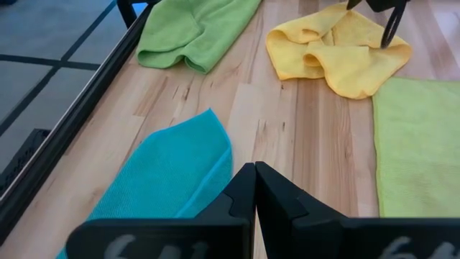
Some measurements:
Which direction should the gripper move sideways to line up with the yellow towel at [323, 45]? right
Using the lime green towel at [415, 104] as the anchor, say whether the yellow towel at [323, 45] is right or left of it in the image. left
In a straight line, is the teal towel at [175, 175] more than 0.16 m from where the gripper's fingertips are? yep
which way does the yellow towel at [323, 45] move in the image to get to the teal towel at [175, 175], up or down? down
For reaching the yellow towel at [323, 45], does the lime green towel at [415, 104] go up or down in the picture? up
